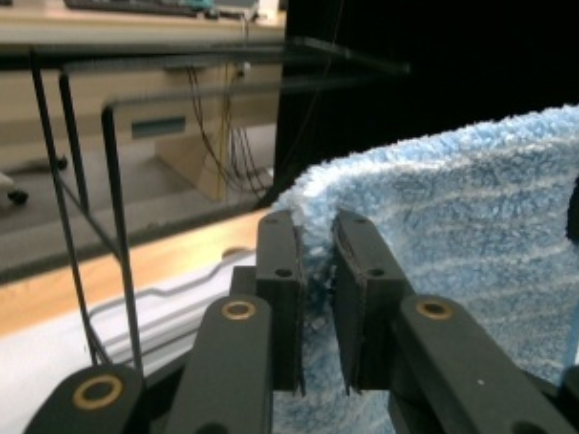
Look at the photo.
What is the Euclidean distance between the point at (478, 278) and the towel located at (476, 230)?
2.0 centimeters.

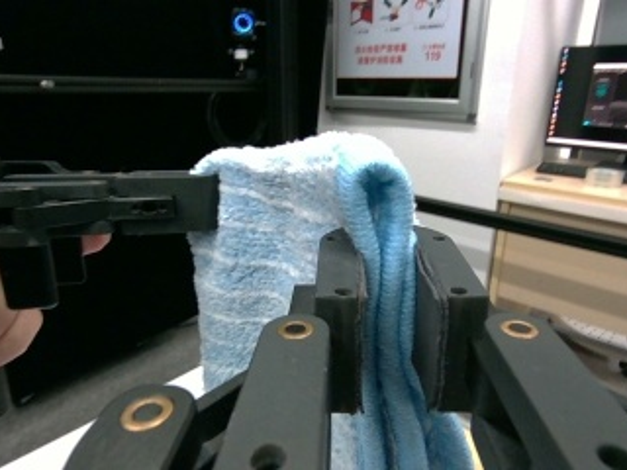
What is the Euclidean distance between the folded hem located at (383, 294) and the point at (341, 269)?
1.5 centimeters.

